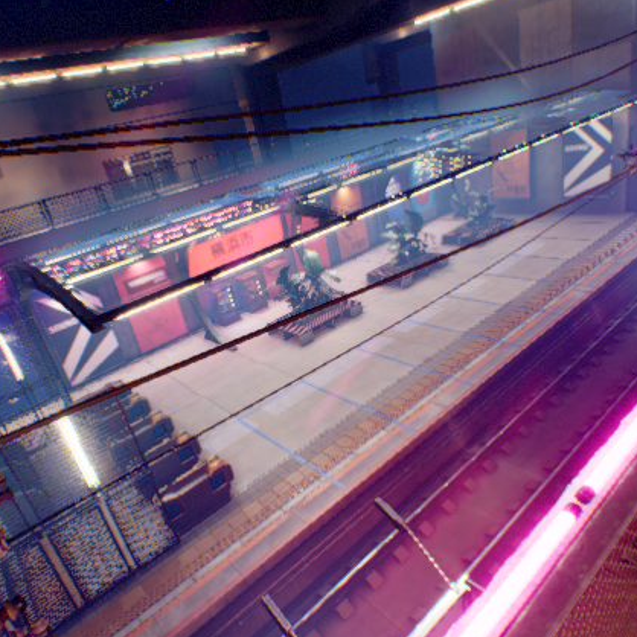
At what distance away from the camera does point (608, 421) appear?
1543 cm

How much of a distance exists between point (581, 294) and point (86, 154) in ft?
124

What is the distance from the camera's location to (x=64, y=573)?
1230 cm

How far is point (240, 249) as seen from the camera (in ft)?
87.3

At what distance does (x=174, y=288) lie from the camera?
10.5 m

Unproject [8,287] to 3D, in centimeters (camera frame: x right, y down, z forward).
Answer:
(-1241, -122, 1906)

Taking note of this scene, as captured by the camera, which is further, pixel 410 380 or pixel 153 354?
pixel 153 354

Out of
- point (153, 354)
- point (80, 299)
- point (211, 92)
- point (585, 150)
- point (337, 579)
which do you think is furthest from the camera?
point (211, 92)

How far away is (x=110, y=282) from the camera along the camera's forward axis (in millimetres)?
22690

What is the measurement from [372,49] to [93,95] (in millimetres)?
23845

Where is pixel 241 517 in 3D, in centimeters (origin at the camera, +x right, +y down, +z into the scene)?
(-209, 538, 1298)

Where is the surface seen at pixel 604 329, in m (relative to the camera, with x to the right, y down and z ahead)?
(11.72, 0.50, 20.51)

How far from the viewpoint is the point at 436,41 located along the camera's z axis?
111 feet

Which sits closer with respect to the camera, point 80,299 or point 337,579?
point 80,299

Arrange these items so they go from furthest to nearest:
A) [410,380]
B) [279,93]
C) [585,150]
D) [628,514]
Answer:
[279,93] → [585,150] → [410,380] → [628,514]

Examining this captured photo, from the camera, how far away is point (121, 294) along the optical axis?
23.0 meters

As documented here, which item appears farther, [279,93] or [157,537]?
[279,93]

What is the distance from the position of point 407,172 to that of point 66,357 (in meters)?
24.8

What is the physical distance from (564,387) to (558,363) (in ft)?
7.26

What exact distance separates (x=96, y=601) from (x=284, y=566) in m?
4.48

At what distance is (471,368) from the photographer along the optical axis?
17555 millimetres

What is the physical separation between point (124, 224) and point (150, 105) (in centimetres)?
2501

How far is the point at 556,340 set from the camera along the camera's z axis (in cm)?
1941
